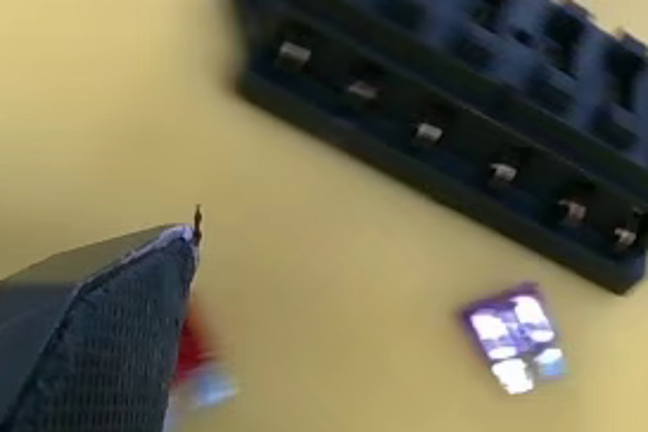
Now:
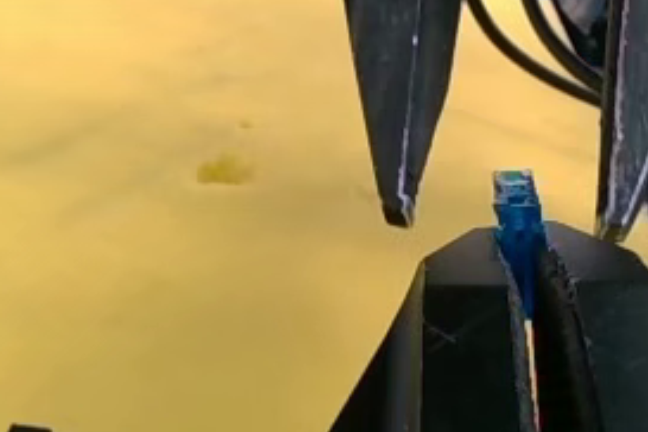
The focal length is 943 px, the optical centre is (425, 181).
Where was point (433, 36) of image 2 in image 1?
moved
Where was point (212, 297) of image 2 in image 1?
out of view
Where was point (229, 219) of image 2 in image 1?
out of view
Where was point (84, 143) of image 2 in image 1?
out of view
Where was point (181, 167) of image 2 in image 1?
out of view
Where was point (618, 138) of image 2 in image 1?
moved
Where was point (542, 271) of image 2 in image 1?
on the gripper
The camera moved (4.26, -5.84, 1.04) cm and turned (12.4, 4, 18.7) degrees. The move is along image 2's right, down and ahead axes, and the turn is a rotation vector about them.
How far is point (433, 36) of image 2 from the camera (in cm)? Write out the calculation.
In image 1: it moved, so can't triangulate
Depth ≈ 12.6 cm
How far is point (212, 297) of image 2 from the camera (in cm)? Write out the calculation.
In image 1: out of view, so can't triangulate
Depth ≈ 26.8 cm
